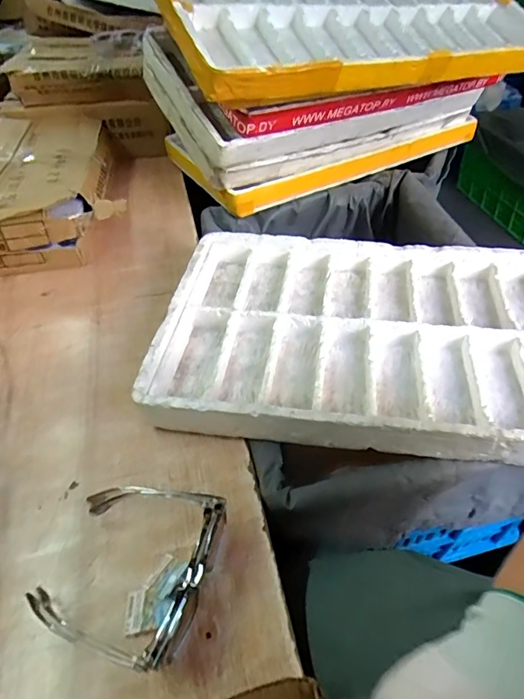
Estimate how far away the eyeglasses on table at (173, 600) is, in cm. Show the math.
Edges: (206, 493), (123, 667)
True span ≈ 18.7 cm
Apparent span = √((206 − 123)² + (667 − 493)²) = 193 px
Focal length ≈ 460 px
Depth = focal length × true span ÷ apparent span = 460 × 18.7 ÷ 193 = 44.6 cm
